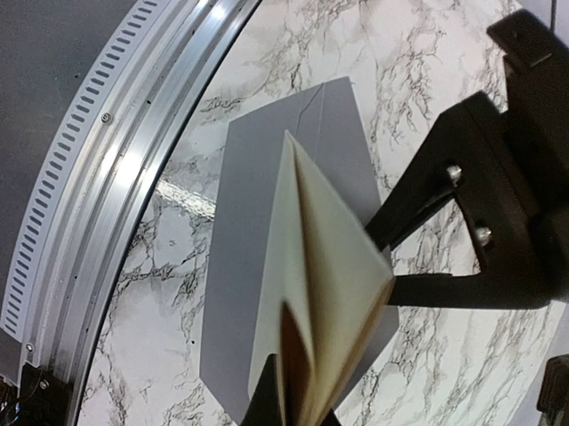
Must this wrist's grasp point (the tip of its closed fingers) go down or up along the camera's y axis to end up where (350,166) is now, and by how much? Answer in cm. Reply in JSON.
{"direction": "up", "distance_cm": 7.1}

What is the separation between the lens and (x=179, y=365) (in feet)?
0.91

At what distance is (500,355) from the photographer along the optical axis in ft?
1.16

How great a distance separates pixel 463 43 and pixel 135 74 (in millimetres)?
426

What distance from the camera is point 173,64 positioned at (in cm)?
27.6

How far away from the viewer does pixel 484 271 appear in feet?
0.24

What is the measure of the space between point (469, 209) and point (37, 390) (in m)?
0.46

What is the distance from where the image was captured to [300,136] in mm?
150

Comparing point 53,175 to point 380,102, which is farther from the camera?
point 380,102

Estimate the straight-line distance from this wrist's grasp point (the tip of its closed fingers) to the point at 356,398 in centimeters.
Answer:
29.3

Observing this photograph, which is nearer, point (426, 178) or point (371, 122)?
point (426, 178)

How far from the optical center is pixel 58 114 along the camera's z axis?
256 millimetres

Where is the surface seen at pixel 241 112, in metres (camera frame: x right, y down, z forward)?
(-0.035, -0.097, 0.287)

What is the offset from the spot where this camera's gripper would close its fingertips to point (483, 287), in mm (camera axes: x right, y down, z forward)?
(57, -30, -22)

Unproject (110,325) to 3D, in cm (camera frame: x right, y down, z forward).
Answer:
(-16.9, 11.6, 26.6)

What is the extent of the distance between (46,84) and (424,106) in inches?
17.11

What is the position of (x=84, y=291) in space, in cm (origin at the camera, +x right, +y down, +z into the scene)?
(-19.5, 8.1, 26.2)

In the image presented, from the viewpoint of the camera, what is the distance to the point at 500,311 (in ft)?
1.15

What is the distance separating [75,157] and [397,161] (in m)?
0.34

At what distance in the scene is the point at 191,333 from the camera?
0.28m

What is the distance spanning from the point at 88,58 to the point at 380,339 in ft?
1.18

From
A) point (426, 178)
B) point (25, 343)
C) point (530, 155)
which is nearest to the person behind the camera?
point (530, 155)

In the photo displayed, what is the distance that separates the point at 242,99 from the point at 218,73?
0.04 metres

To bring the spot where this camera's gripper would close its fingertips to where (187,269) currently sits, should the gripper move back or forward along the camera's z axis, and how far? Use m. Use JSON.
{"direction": "forward", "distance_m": 0.186}

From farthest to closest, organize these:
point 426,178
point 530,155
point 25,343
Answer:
point 25,343 > point 426,178 > point 530,155

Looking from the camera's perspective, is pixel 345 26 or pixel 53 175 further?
pixel 345 26

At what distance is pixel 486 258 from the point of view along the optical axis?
7.2cm
